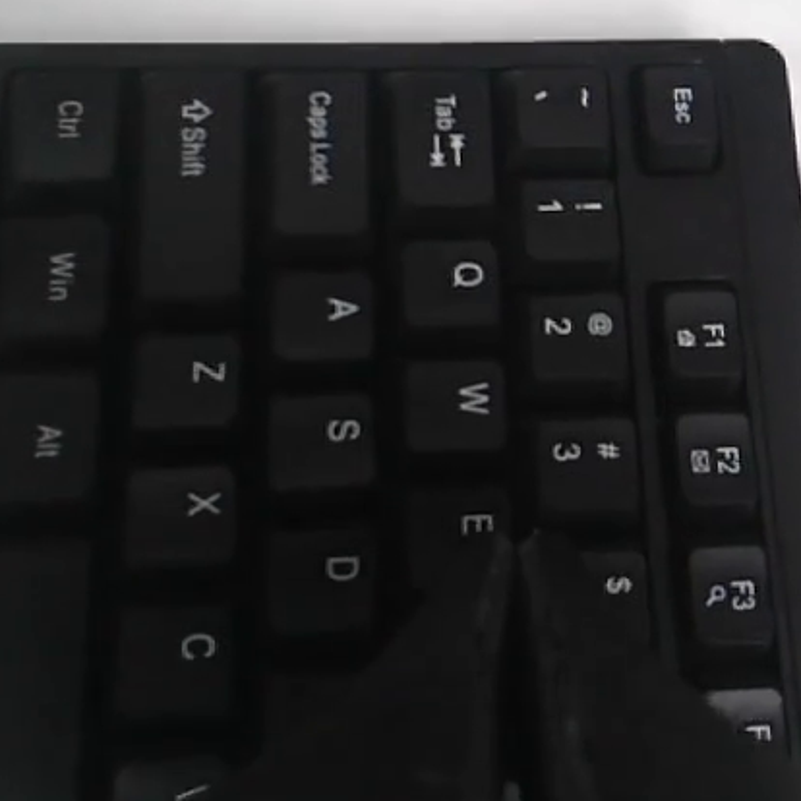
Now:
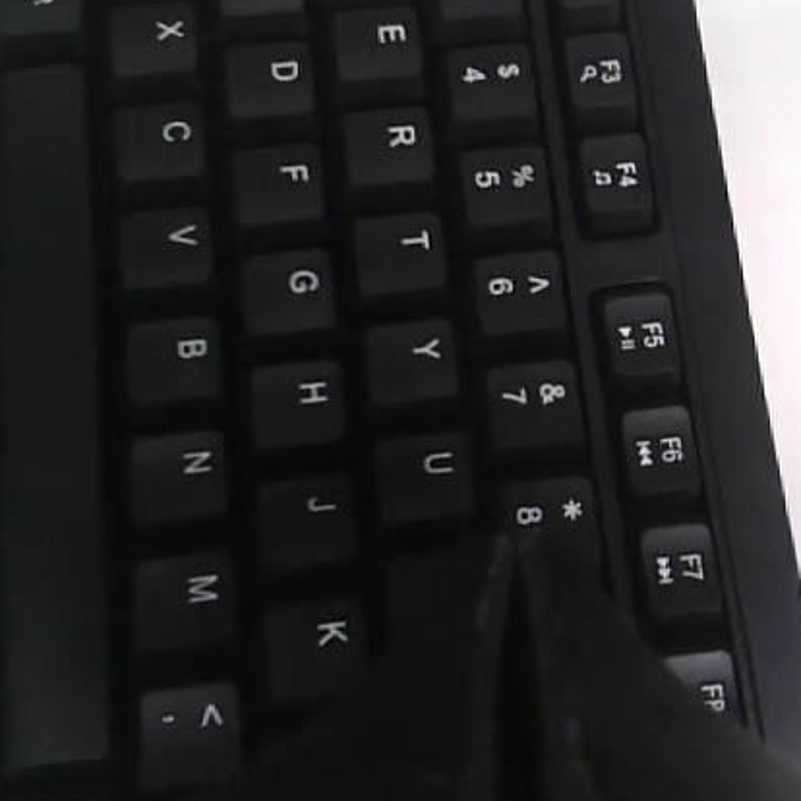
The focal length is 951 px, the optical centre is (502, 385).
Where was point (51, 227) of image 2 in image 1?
[26, 771]
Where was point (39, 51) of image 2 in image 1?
[36, 516]
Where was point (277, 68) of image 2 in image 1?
[333, 561]
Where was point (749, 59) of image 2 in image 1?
out of view
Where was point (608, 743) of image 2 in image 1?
on the gripper
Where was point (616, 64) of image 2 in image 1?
[748, 583]
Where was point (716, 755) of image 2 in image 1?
on the gripper
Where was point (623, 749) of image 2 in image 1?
on the gripper
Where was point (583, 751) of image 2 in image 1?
on the gripper
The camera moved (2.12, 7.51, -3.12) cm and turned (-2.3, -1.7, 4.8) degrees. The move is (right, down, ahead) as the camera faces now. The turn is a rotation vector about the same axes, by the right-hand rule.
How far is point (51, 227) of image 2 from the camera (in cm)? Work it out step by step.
In image 1: (26, 771)
Lens distortion: small
Corrected for the turn = (26, 771) rotated by (2.3, 1.7, -4.8) degrees = (99, 758)
Shift in y = 758 - 227 = 531 px
Pixels from centre = 758 - 385 = 373 px
Depth = (focal length * move down - pixels from centre * move ahead) / shift = (951 * 7.51 - 373 * (-3.12)) / 531 = (7142.01 - (-1163.76)) / 531 = 8305.77 / 531 = 15.6 cm
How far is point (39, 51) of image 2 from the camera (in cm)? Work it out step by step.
In image 1: (36, 516)
Lens distortion: small
Corrected for the turn = (36, 516) rotated by (2.3, 1.7, -4.8) degrees = (84, 512)
Shift in y = 512 - 51 = 461 px
Pixels from centre = 512 - 385 = 127 px
Depth = (focal length * move down - pixels from centre * move ahead) / shift = (951 * 7.51 - 127 * (-3.12)) / 461 = (7142.01 - (-396.24)) / 461 = 7538.25 / 461 = 16.4 cm
